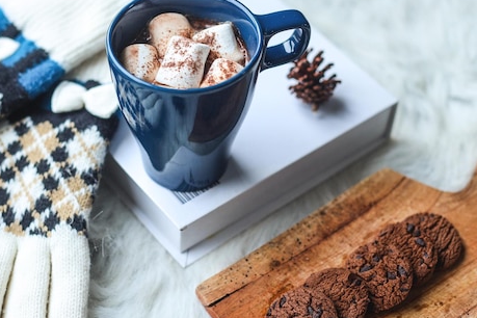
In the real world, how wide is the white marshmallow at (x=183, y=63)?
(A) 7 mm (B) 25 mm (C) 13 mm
B
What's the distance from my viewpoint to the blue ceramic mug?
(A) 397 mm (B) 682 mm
B
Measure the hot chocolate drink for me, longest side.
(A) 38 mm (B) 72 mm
B
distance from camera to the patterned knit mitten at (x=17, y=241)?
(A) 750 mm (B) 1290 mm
A
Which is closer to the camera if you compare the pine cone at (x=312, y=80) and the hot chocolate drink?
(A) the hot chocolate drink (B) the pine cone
A
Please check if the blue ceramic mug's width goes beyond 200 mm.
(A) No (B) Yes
A
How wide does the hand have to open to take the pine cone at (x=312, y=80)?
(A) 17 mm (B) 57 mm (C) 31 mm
C
